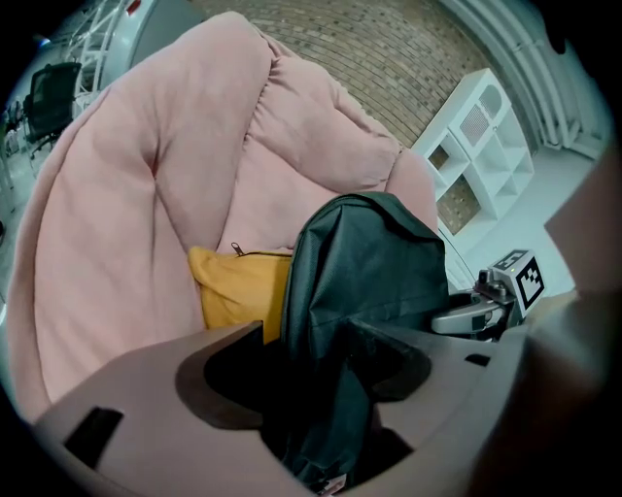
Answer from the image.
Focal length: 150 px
The backpack at pixel [365, 282] is how far from the camera?
(A) 19 inches (B) 39 inches (C) 4 inches (D) 9 inches
(C)
If you stretched a string from the spot at [218, 270] straight to the backpack at pixel [365, 282], how long would it be?
(A) 5 inches (B) 9 inches (C) 16 inches (D) 28 inches
(A)
Between the spot at [319, 314] and the spot at [341, 234], what's the distance?
(A) 5 inches (B) 1 inch (C) 11 inches (D) 2 inches
(D)
Please report the distance between the lens and the spot at [218, 270]. Answer in inches. A rough figure will do.
5 inches
How far is the spot at [291, 193] to the spot at [188, 314]?
(A) 9 inches (B) 3 inches (C) 6 inches (D) 4 inches
(A)
What's the difference between how far the spot at [291, 193] is and how far the spot at [319, 314] is from the camera?
(A) 13 inches (B) 6 inches
(B)
What's the depth to the spot at [371, 248]?
(A) 3 inches (B) 2 inches (C) 5 inches
(C)
Which of the spot at [371, 146] and the spot at [341, 234] is the camera farther from?
(A) the spot at [371, 146] (B) the spot at [341, 234]
(A)
